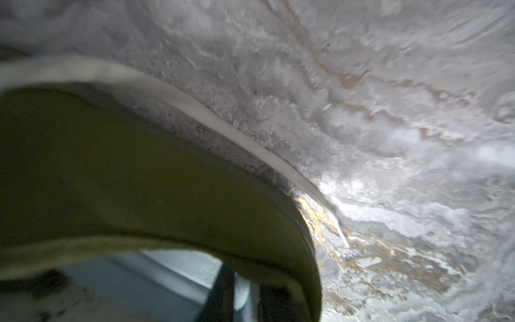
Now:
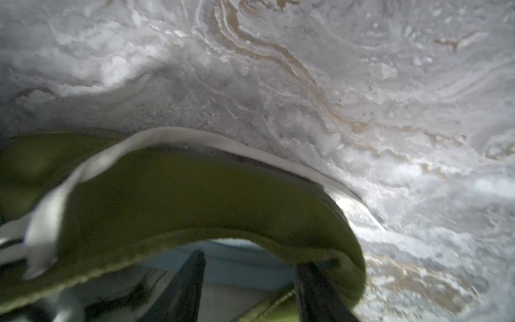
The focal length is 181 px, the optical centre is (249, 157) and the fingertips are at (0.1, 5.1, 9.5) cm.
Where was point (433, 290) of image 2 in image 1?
[421, 271]
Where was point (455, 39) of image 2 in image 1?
out of view
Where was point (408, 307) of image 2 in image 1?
[393, 289]
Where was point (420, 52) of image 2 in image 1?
out of view
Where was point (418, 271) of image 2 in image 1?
[407, 251]
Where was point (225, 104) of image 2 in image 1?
[182, 49]
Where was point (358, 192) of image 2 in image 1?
[346, 163]
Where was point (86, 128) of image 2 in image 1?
out of view
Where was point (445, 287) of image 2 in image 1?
[433, 267]
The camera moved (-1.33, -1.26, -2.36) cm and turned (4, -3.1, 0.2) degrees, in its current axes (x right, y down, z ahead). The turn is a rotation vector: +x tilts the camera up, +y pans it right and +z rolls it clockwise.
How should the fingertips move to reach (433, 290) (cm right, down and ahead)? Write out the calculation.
Match in image 1: (421, 271)
Lens distortion: small
With the camera's turn undone = (421, 271) rotated by (-4, 3.1, -0.2) degrees = (451, 296)
Parallax in x = 451 - 433 = 18 px
Pixels from centre = 451 - 249 = 202 px
Depth = (focal length * move right - pixels from centre * move ahead) / parallax = (181 * (-1.33) - 202 * (-2.36)) / 18 = (-240.73 - (-476.72)) / 18 = 235.99 / 18 = 13.1 cm
Right of the camera ~ 13.4 cm
Down from the camera ~ 9.0 cm
Offset = (right, down, depth) - fingertips = (13.4, 9.0, 13.1) - (0.1, 5.1, 9.5) = (13.3, 3.9, 3.6) cm
Between the fingers? no
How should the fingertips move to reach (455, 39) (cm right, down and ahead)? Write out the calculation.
Match in image 1: out of view, so can't triangulate
Depth ~ 10.4 cm
Right of the camera ~ 11.9 cm
Down from the camera ~ -6.3 cm
Offset = (right, down, depth) - fingertips = (11.9, -6.3, 10.4) - (0.1, 5.1, 9.5) = (11.8, -11.4, 0.9) cm
Between the fingers? no
